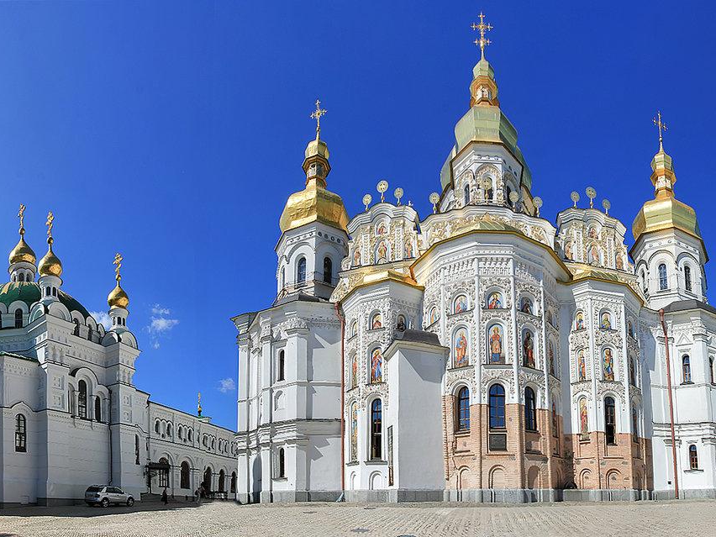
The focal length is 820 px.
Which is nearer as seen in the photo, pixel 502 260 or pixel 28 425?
pixel 502 260

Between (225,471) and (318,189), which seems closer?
(318,189)

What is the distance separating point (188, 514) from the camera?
1021 inches

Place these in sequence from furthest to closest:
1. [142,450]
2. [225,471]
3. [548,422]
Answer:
1. [225,471]
2. [142,450]
3. [548,422]

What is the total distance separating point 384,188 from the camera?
38188 mm

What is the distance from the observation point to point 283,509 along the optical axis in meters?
27.5

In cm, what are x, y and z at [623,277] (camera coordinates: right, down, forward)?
(1193, 42, 3758)

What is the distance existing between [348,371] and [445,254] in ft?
22.3

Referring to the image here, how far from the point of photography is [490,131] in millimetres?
37653

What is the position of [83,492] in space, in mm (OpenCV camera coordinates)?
(-12708, 10396, 37496)

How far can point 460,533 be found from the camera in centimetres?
1619

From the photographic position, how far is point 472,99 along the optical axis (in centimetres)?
4152

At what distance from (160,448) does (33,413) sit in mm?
15331

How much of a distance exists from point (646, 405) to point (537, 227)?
28.7 ft

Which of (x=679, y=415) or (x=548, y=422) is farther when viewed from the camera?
(x=679, y=415)

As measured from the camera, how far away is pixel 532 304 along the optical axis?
3018 centimetres

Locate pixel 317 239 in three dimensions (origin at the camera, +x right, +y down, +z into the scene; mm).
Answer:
(-1993, -1395, 39982)

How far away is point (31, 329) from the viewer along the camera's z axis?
3766 centimetres

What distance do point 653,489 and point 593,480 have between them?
4705 millimetres

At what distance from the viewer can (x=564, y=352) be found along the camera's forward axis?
107 ft

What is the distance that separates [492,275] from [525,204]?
1236 centimetres

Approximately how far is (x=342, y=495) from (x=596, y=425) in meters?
10.00

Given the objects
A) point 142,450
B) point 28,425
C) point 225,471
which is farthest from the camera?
point 225,471
